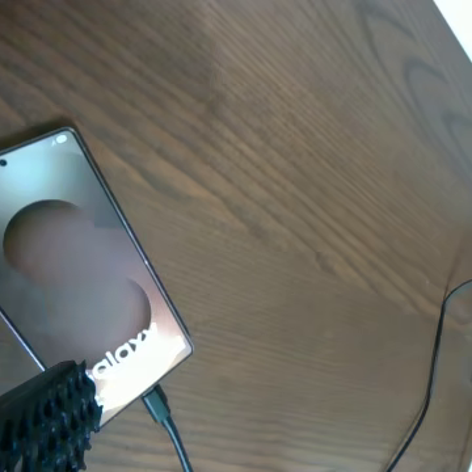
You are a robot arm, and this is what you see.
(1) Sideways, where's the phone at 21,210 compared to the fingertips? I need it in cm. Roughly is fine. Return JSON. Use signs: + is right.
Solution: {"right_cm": -14}
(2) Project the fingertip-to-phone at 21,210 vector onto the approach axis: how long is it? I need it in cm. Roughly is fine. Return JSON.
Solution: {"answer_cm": 13}
